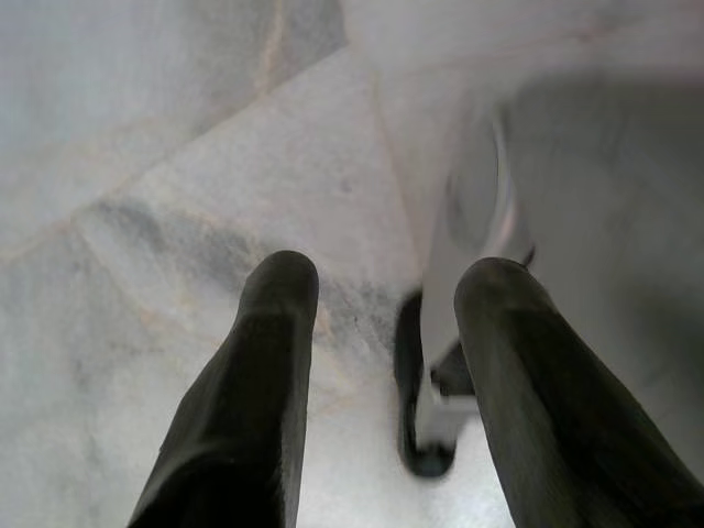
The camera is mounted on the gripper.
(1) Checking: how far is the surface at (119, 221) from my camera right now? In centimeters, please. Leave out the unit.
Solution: 50.3
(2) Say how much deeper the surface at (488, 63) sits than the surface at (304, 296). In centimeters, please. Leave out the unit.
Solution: 40.8
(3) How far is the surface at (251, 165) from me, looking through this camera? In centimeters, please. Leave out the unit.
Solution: 50.1
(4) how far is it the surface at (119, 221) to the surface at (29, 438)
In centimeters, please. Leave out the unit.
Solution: 26.5
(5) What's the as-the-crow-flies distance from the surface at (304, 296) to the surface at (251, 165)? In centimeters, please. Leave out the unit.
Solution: 44.2
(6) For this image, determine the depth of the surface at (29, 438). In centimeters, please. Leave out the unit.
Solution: 50.6
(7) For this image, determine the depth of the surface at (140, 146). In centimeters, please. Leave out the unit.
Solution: 50.0
